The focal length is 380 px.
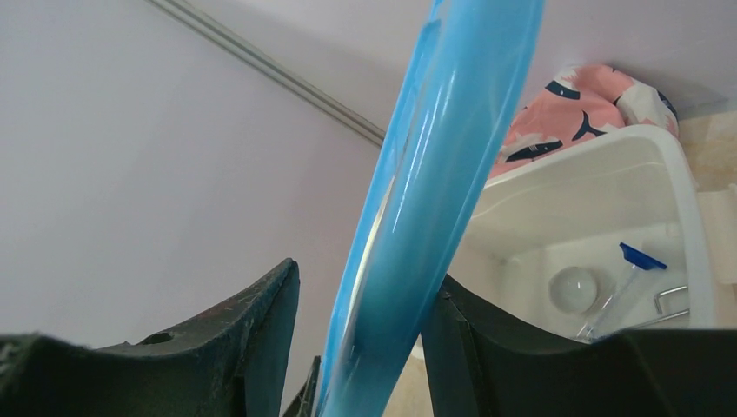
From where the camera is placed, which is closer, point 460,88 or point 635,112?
point 460,88

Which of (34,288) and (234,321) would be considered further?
(34,288)

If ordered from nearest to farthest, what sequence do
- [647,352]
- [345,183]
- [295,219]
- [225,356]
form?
[647,352]
[225,356]
[295,219]
[345,183]

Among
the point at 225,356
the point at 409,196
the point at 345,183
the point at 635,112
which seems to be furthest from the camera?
the point at 345,183

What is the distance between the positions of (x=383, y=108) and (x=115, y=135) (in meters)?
0.529

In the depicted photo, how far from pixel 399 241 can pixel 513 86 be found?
0.155ft

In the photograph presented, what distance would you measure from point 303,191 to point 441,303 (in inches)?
30.77

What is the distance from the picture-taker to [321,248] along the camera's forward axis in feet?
2.882

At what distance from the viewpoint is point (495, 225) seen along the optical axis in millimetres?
567

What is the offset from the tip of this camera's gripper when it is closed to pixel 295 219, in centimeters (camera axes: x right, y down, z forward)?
(-16.0, -0.2, 70.0)

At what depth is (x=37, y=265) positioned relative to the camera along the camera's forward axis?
61.6 centimetres

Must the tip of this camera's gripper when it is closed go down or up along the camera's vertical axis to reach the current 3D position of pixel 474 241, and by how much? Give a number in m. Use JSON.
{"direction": "down", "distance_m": 0.029}

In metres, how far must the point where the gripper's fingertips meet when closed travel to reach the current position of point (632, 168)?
0.386

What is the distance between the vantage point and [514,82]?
87 millimetres

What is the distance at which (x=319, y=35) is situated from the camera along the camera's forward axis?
0.681m

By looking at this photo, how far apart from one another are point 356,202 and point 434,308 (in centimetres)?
82.5

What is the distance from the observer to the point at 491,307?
89 mm

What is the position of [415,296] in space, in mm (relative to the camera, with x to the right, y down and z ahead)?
(13, 24, 107)

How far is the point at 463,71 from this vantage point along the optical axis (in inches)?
3.36

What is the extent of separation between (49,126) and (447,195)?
0.787m

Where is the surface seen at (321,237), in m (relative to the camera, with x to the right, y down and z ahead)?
(-0.111, 0.062, 0.879)

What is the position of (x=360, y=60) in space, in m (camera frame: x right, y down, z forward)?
(-0.016, -0.284, 0.708)

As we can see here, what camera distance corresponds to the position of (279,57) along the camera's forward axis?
0.795 metres

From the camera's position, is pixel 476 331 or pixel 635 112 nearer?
pixel 476 331

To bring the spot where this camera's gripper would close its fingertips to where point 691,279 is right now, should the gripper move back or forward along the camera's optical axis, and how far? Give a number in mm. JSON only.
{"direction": "forward", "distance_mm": 129}

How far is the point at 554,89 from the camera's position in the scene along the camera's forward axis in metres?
0.534

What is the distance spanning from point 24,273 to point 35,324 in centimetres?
8.6
